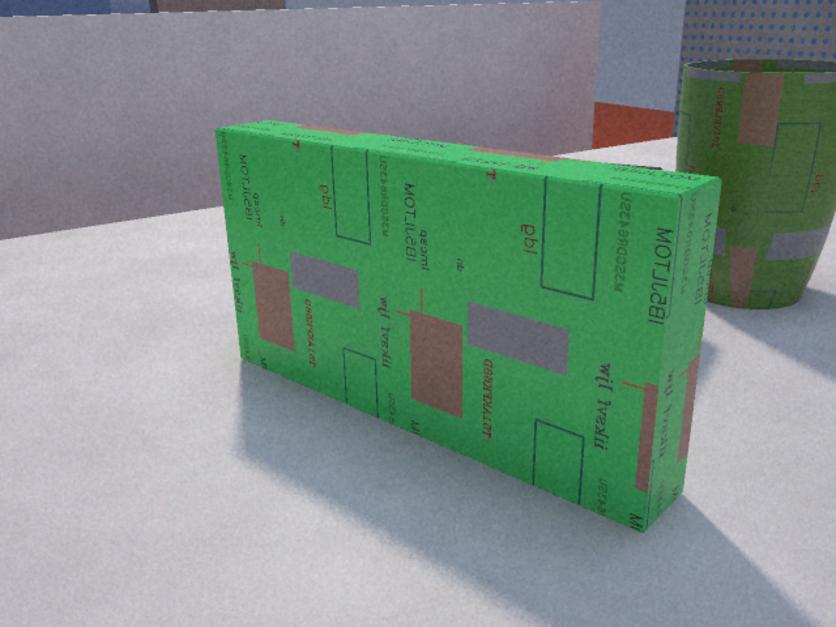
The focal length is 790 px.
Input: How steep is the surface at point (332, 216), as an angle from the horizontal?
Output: 90 degrees.
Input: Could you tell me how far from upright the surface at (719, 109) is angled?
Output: 1 degree.
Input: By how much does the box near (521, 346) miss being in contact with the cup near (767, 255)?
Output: 152 millimetres.
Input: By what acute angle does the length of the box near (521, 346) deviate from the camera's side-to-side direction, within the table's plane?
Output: 41 degrees.
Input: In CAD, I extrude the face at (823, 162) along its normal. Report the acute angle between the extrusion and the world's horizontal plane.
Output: 2 degrees.
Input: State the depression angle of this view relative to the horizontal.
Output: 22 degrees.
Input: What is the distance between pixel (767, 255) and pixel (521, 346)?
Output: 190 millimetres.
